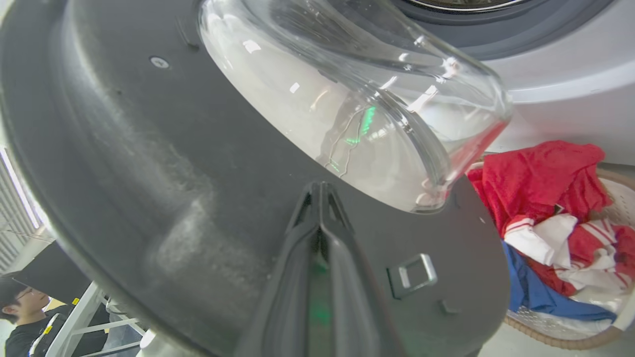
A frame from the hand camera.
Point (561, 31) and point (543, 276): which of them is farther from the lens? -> point (543, 276)
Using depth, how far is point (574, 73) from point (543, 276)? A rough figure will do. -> 13 inches
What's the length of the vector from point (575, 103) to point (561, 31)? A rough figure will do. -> 4 inches
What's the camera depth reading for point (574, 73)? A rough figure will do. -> 11 inches
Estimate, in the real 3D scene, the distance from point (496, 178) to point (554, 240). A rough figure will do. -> 5 inches
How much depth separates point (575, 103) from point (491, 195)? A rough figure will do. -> 6 inches
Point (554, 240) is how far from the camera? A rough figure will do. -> 14 inches
